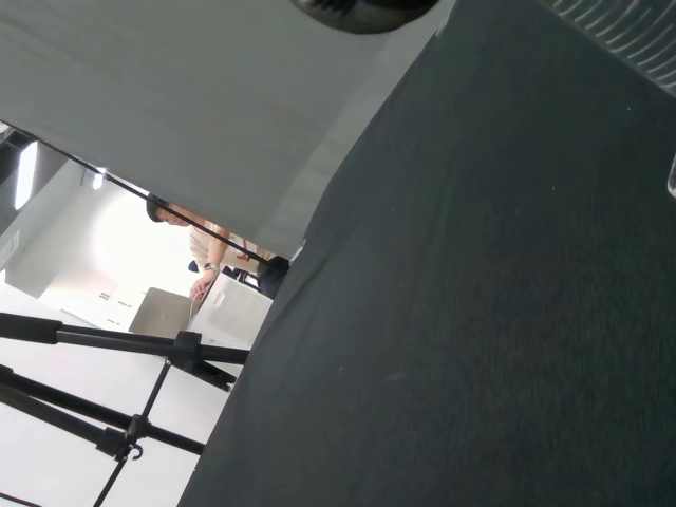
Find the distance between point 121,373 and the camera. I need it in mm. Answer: 2312 mm.
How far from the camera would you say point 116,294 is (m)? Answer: 6.442 m.
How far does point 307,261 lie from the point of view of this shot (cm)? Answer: 76.7 cm.
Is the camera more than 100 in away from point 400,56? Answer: No.
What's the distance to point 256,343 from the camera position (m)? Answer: 0.801 m.
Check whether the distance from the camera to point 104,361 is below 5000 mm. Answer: Yes.
